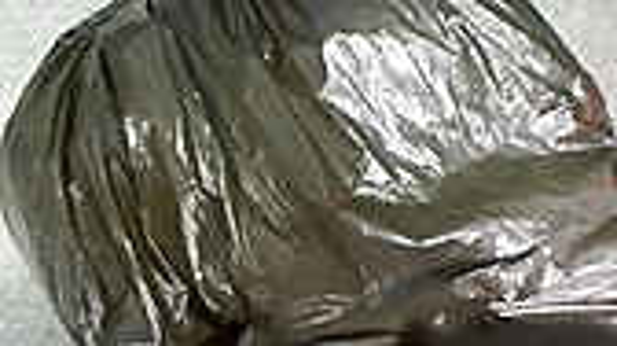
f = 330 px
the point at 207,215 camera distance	126 millimetres
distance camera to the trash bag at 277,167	123 millimetres
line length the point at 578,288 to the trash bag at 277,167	118 millimetres
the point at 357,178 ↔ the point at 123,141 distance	92 millimetres
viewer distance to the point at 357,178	119 millimetres
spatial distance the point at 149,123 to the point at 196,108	20 millimetres
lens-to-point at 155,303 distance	127 millimetres
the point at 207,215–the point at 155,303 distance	39 millimetres
